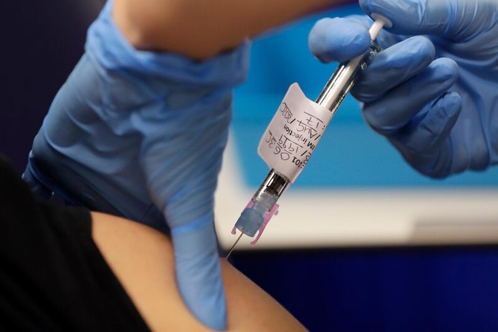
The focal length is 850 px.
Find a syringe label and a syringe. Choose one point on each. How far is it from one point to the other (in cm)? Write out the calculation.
Syringe label: pixel (294, 132), depth ≈ 37.3 cm
Syringe: pixel (325, 99), depth ≈ 37.8 cm
Difference in the image plane ≈ 2.1 cm
Depth difference = 37.8 - 37.3 = 0.5 cm
Straight-line distance = √(difference in the image plane² + depth difference²) = √(2.1² + 0.5²) = 2.2 cm
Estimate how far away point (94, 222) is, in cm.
35.6
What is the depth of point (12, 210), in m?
0.33
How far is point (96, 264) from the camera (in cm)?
34.4
